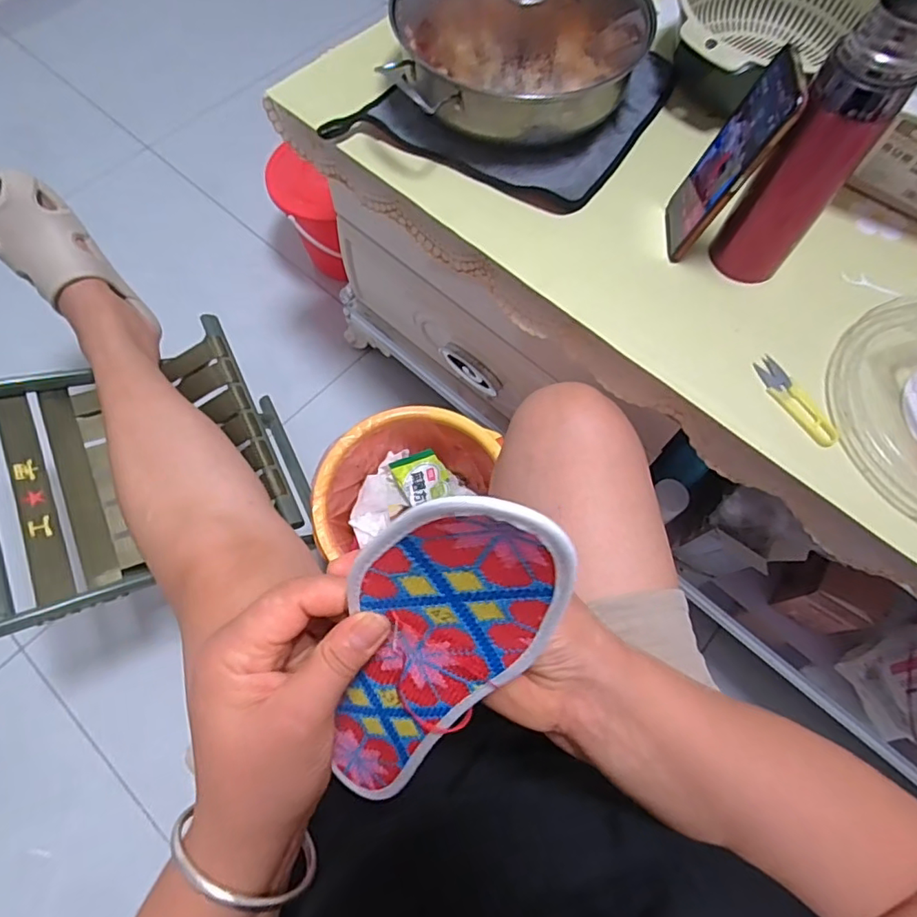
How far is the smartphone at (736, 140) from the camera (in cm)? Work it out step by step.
Edge pixels: (801, 67), (667, 248)
Actual span across the line of sight: about 19.8 cm
Span in pixels = sqrt((801 - 667)^2 + (248 - 67)^2) = 225 px
Focal length: about 540 px
Distance from the camera = focal length * actual span / span in pixels = 540 * 19.8 / 225 = 47.5 cm
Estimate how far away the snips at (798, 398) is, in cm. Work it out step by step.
Edge pixels: (757, 361), (833, 445)
Actual span across the line of sight: about 9.8 cm
Span in pixels = sqrt((833 - 757)^2 + (445 - 361)^2) = 113 px
Distance from the camera = focal length * actual span / span in pixels = 540 * 9.8 / 113 = 46.8 cm
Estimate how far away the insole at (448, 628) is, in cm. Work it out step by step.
Edge pixels: (331, 770), (569, 541)
Actual span across the line of sight: about 15.2 cm
Span in pixels = sqrt((569 - 331)^2 + (770 - 541)^2) = 330 px
Distance from the camera = focal length * actual span / span in pixels = 540 * 15.2 / 330 = 24.9 cm
